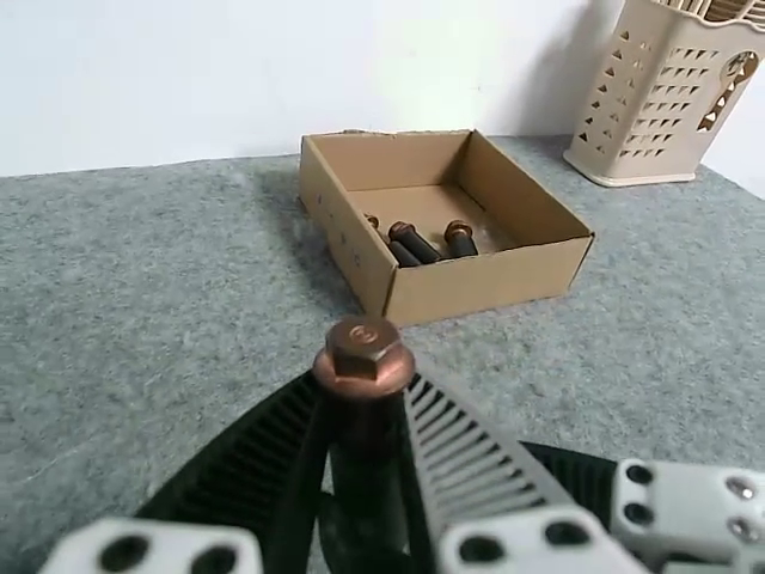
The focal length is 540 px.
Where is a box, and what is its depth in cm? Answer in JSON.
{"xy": [359, 257], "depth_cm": 36.8}
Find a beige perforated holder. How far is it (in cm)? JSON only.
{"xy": [669, 90], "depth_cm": 53.1}
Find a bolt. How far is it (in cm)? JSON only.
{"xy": [362, 353], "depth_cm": 10.8}
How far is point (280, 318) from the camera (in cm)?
35.3
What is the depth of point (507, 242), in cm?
47.6
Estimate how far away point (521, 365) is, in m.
0.353
